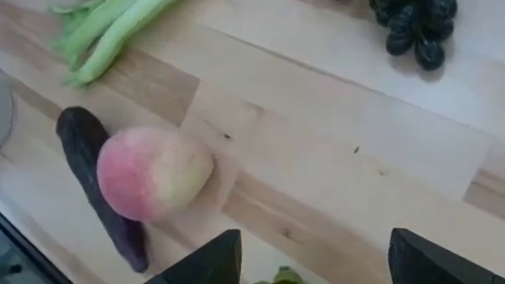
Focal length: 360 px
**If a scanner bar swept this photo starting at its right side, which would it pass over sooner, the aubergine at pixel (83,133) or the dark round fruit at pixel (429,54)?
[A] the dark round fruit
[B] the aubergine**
A

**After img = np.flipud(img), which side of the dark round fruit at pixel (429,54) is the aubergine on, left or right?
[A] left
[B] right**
A

